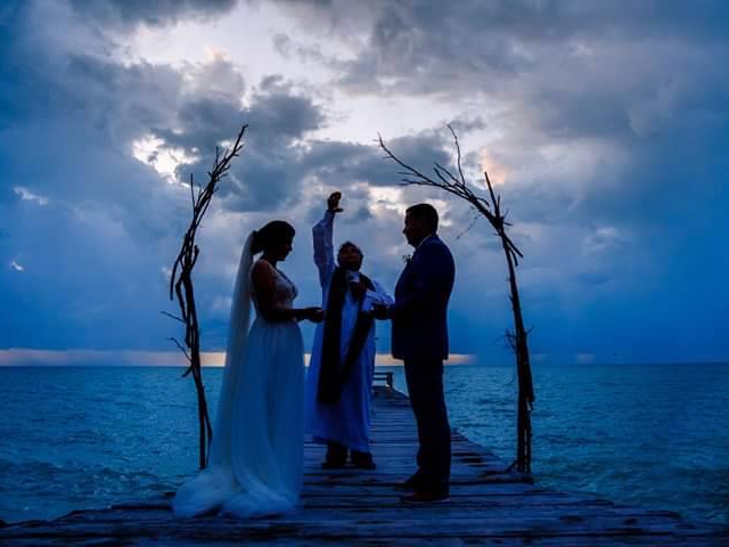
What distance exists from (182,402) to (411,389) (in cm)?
5357

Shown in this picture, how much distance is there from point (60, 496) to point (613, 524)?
1467cm

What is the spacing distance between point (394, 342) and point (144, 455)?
727 inches

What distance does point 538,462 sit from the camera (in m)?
18.9

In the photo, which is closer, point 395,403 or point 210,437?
point 210,437

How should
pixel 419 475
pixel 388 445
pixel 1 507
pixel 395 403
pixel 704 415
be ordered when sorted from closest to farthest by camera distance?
pixel 419 475
pixel 388 445
pixel 1 507
pixel 395 403
pixel 704 415

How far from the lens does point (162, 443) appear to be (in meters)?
23.0

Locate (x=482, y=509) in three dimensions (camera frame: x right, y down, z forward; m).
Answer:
(0.84, 1.69, 4.19)

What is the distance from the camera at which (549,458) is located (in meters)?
19.6

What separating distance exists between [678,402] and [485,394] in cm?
1802

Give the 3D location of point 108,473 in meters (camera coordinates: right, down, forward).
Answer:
(-7.57, 5.93, 17.11)

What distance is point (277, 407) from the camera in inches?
180

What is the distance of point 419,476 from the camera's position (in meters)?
4.60

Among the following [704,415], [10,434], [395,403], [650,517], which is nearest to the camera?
[650,517]

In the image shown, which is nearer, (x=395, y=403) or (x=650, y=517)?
(x=650, y=517)

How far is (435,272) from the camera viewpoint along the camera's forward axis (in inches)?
174

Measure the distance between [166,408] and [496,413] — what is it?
82.4ft

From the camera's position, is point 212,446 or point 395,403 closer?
point 212,446

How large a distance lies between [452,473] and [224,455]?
2531 millimetres

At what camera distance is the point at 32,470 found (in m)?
18.2

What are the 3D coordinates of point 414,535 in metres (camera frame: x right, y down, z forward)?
(0.29, 1.52, 3.40)

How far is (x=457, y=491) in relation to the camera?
4.92 meters

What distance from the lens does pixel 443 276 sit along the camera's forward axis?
445 centimetres
